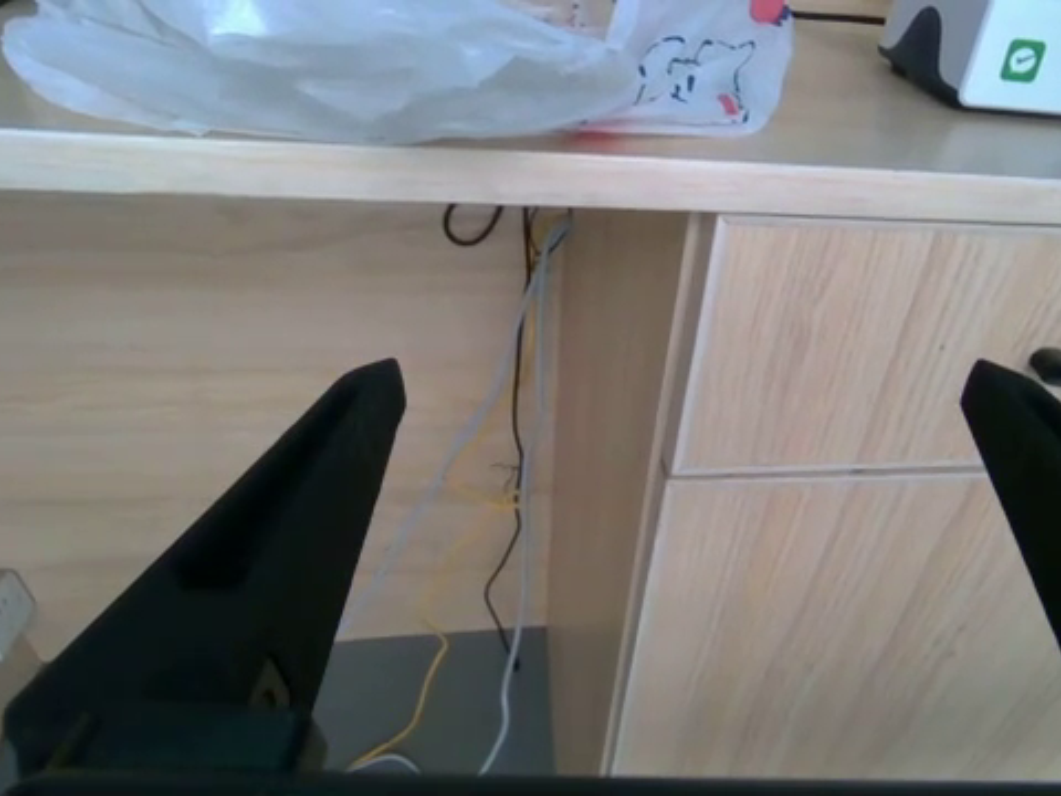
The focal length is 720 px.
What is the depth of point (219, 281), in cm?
73.6
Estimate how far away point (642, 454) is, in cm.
37.3
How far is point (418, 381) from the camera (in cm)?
84.1
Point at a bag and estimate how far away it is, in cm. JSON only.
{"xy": [339, 69], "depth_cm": 18.1}
